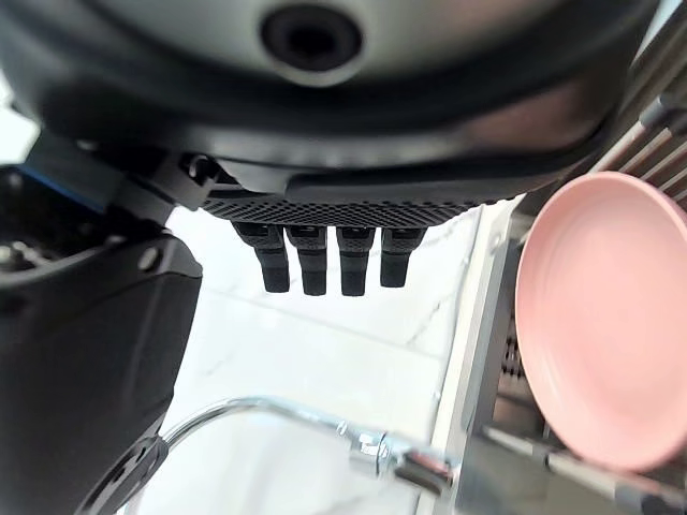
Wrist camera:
What's the straight distance from the surface at <83, 63> over to the surface at <119, 296>, in centimetres? Return JSON.
Answer:
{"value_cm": 3.4}
distance from camera to the surface at <612, 75>, in centimetres? Return JSON.
Answer:
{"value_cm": 4.4}
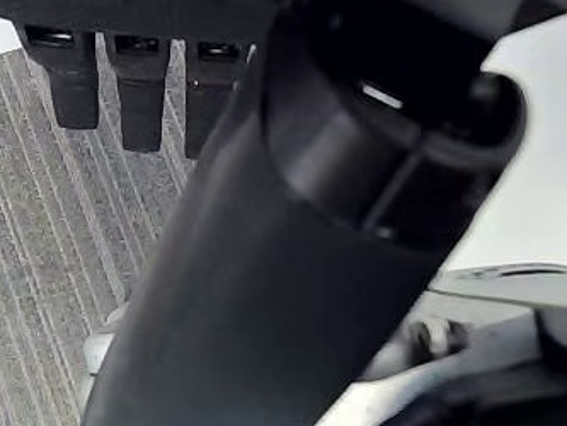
What's the straight distance from the surface at <515, 261> over to the surface at <414, 183>, in centimetres? Return JSON.
Answer:
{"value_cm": 38.2}
distance from camera to the surface at <55, 351>, in centimetres? Return JSON.
Answer:
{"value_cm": 57.7}
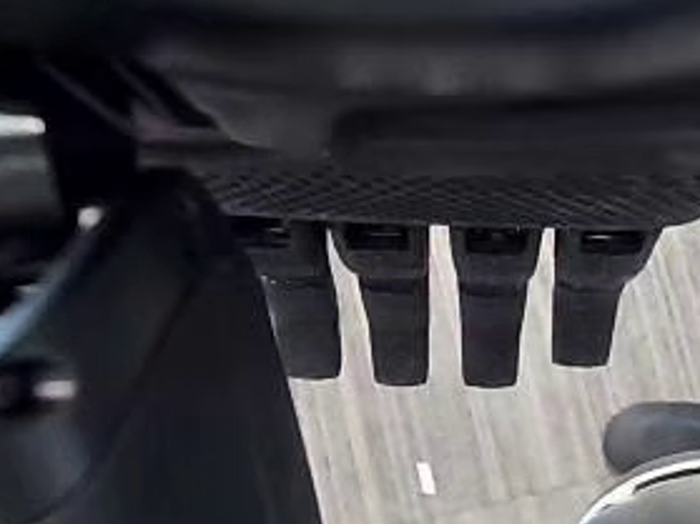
What's the straight distance from the surface at <525, 201> over to the surface at <528, 399>, in centimetres? Return JSON.
Answer:
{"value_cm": 57.6}
distance from camera to the surface at <528, 399>, in centimetres? Return JSON.
Answer:
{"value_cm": 63.2}
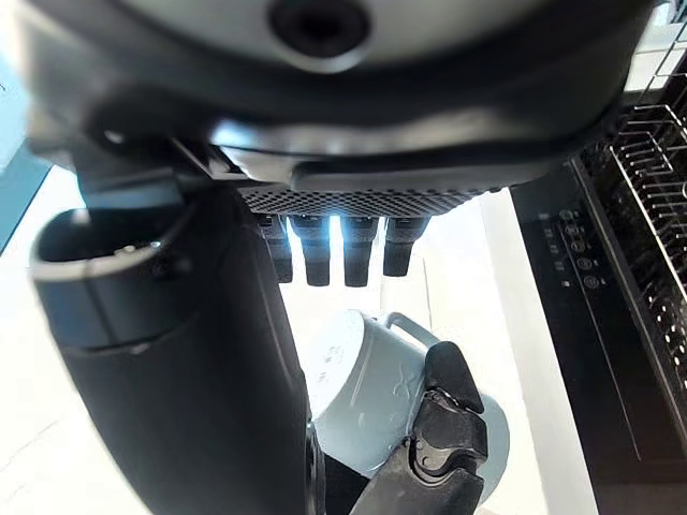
What's the straight distance from the surface at <371, 40> over to the surface at <643, 131>, in centimetres? Return JSON.
Answer:
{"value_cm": 65.8}
distance from camera to the surface at <281, 424>, in centimetres? Return JSON.
Answer:
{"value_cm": 7.0}
